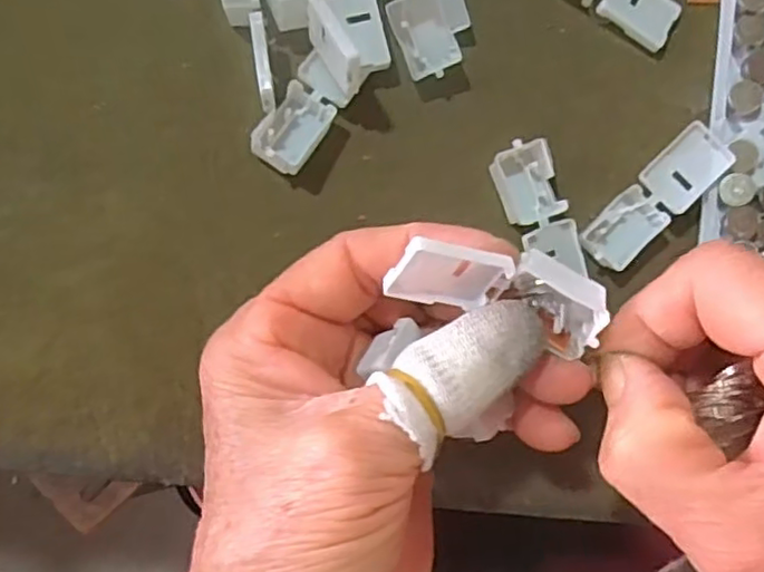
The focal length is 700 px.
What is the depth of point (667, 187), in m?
0.234
